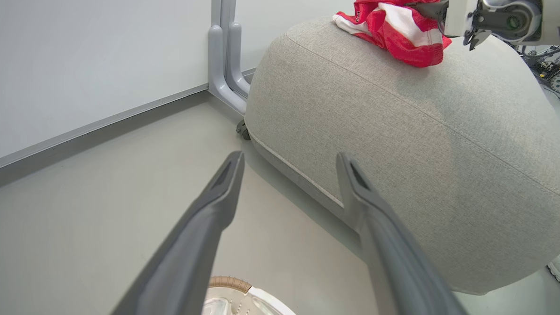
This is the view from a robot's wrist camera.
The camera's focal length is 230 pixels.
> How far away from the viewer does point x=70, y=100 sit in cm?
44.8 cm
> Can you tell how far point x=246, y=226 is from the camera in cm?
50.5 cm
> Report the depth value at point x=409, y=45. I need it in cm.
32.8 cm
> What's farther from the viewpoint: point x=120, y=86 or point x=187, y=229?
Point x=120, y=86
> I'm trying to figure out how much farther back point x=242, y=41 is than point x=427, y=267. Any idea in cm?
66.0 cm
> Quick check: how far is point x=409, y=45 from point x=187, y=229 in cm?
38.6 cm
